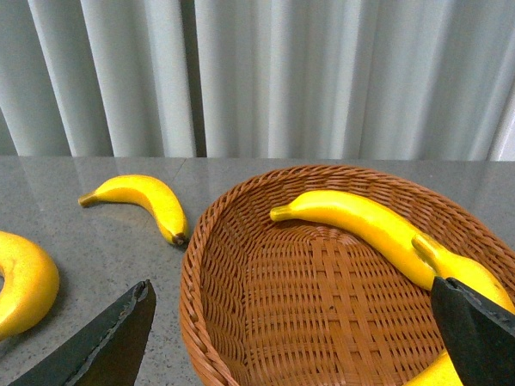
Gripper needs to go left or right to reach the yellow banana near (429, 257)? Right!
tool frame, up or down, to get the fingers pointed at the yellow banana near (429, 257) Shift down.
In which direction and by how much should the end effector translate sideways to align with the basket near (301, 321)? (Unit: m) Best guess: 0.029m right.
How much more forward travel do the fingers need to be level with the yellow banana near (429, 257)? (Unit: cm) Approx. 14.7cm.
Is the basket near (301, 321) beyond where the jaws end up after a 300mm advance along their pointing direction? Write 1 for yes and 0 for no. 0
